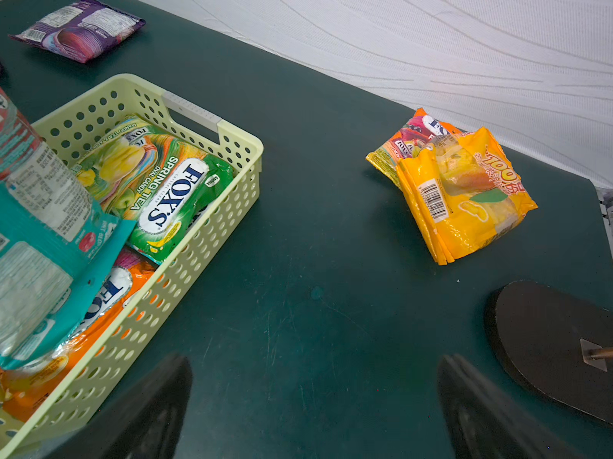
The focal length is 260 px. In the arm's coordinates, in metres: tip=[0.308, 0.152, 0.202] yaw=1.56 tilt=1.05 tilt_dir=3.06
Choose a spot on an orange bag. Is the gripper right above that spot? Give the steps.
Orange bag: at (29, 383)
Spot straight below the gripper: (283, 392)
Offset right in the image ~ -0.201 m
Offset up in the image ~ 0.001 m
Image right, in the arm's axes = (cos(yaw), sin(yaw)) = (cos(1.56), sin(1.56)) = (0.011, 1.000)
Image up, in the arm's axes = (-sin(yaw), cos(yaw)) = (-1.000, 0.011)
Move = offset right * image right + offset up * image up = -0.201 * (0.011, 1.000) + 0.001 * (-1.000, 0.011) = (-0.003, -0.201) m
Target = tip + move = (0.308, 0.152) + (-0.003, -0.201) = (0.305, -0.049) m
Distance to move = sqrt((-0.003)**2 + (-0.201)**2) = 0.201 m
Lined up (within 0.02 m)? 0.201 >= 0.02, so no
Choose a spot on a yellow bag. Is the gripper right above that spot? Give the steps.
Yellow bag: at (468, 199)
Spot straight below the gripper: (283, 392)
Offset right in the image ~ 0.215 m
Offset up in the image ~ 0.194 m
Image right, in the arm's axes = (cos(yaw), sin(yaw)) = (cos(1.56), sin(1.56)) = (0.011, 1.000)
Image up, in the arm's axes = (-sin(yaw), cos(yaw)) = (-1.000, 0.011)
Move = offset right * image right + offset up * image up = 0.215 * (0.011, 1.000) + 0.194 * (-1.000, 0.011) = (-0.192, 0.217) m
Target = tip + move = (0.308, 0.152) + (-0.192, 0.217) = (0.116, 0.369) m
Distance to move = sqrt((-0.192)**2 + 0.217**2) = 0.290 m
Lined up (within 0.02 m)? 0.290 >= 0.02, so no
